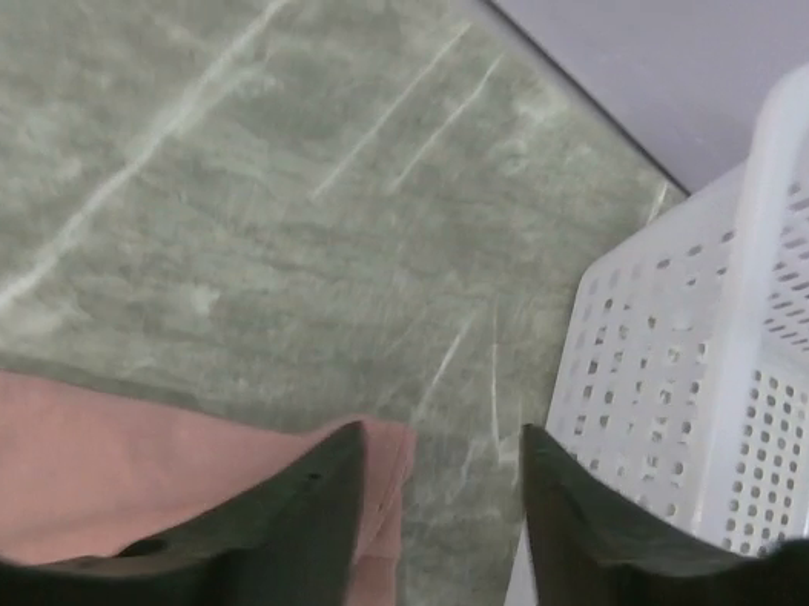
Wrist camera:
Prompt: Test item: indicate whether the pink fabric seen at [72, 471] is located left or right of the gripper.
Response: In the photo, the pink fabric is found to the left of the gripper.

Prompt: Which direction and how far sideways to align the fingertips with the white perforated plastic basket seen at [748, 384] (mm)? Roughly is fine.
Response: The lateral offset of the white perforated plastic basket from the gripper fingertips is 67 mm right.

